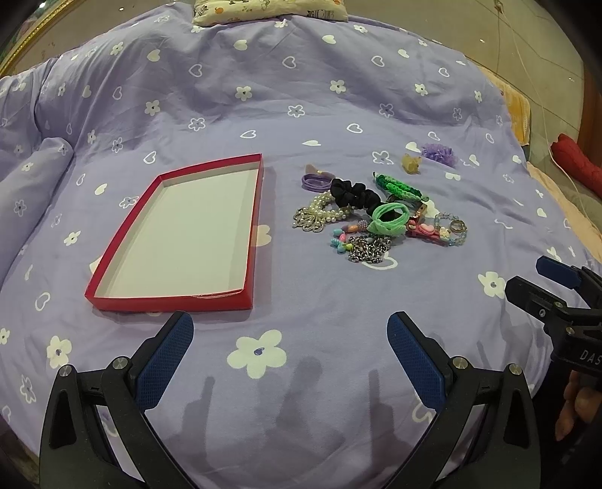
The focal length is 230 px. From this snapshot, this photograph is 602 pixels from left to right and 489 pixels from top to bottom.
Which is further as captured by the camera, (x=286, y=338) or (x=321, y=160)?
(x=321, y=160)

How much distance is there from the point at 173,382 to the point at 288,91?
621 millimetres

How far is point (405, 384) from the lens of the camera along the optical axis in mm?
125

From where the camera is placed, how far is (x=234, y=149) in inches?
17.12

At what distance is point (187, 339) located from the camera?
9.9 centimetres

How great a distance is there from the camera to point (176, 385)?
0.429 feet

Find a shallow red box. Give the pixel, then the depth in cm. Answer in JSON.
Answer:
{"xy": [240, 240], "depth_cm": 26.9}

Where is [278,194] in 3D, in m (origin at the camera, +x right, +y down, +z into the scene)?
(-0.017, -0.077, 0.332)

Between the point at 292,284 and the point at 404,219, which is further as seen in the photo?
the point at 404,219

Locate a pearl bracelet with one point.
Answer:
(323, 214)

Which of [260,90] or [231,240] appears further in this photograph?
[260,90]

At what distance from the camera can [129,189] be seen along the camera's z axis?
0.384m

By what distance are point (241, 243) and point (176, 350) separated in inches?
7.31

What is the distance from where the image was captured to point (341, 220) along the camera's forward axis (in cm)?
28.3

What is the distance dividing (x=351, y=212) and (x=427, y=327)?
17.6 centimetres

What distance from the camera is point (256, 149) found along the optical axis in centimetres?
42.8

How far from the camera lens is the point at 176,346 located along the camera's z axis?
0.087 metres

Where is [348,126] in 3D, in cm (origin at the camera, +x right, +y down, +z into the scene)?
(14.0, -29.0, 48.8)

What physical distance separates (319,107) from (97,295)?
23.54 inches
